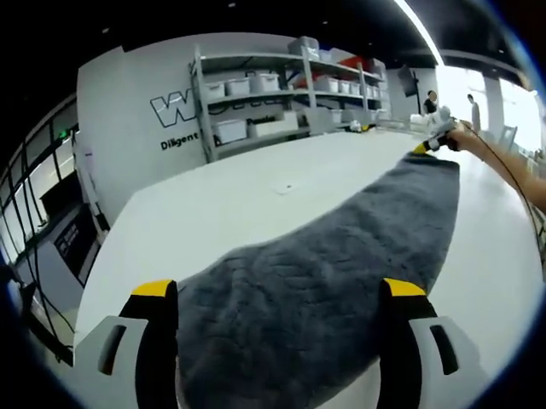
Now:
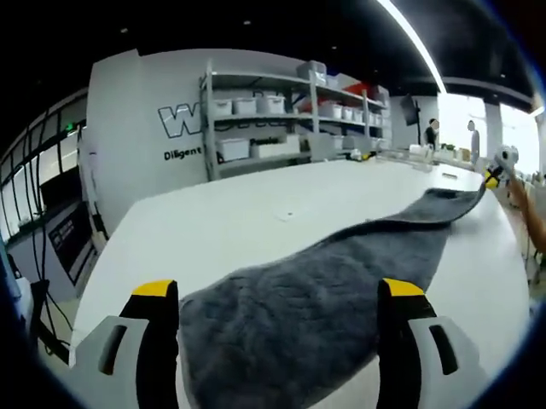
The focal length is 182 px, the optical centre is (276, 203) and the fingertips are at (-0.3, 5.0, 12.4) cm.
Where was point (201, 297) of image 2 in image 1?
[194, 283]
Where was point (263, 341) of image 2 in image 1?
[259, 330]
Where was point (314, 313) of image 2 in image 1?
[318, 295]
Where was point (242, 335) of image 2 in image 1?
[236, 324]
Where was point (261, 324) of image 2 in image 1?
[258, 310]
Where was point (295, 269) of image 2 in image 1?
[296, 244]
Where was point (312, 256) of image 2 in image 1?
[314, 228]
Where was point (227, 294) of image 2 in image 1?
[221, 278]
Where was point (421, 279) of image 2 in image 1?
[437, 250]
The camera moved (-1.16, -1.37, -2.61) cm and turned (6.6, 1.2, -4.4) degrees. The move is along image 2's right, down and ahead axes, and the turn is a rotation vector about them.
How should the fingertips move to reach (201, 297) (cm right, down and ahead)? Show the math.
Match in image 1: (194, 283)
Lens distortion: large, but it has little effect on this depth
With the camera's turn undone = (194, 283) rotated by (-6.6, -1.2, 4.4) degrees = (177, 303)
Parallax in x = 177 - 201 = -24 px
Pixels from centre = 177 - 276 = -99 px
Depth = (focal length · move right - pixels from centre · move ahead) / parallax = (182 · (-1.16) - (-99) · (-2.61)) / (-24) = (-211.12 - 258.39) / (-24) = -469.51 / (-24) = 19.6 cm
Right of the camera ≈ -9.6 cm
Down from the camera ≈ 12.1 cm
From the fingertips = (right, down, depth) - fingertips = (-9.6, 12.1, 19.6) - (-0.3, 5.0, 12.4) = (-9.3, 7.1, 7.2) cm
If I closed now, would that point be between the fingertips? no
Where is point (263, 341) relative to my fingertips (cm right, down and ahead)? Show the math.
Match in image 1: (259, 330)
Lens distortion: too large to triangulate
Estimated depth ≈ 13.1 cm
Right of the camera ≈ -1.3 cm
Down from the camera ≈ 12.6 cm
From the fingertips = (right, down, depth) - fingertips = (-1.3, 12.6, 13.1) - (-0.3, 5.0, 12.4) = (-1.0, 7.6, 0.7) cm
If I closed now, would that point be between the fingertips? no
